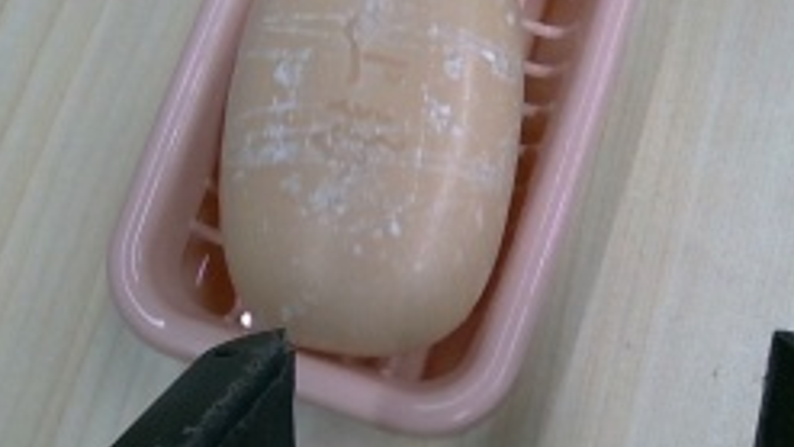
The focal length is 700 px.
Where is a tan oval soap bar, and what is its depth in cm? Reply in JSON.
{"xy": [368, 159], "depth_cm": 12.6}
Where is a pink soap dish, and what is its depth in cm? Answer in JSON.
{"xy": [429, 390], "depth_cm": 13.4}
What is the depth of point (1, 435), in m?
0.17
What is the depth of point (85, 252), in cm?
17.0
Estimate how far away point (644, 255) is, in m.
0.17
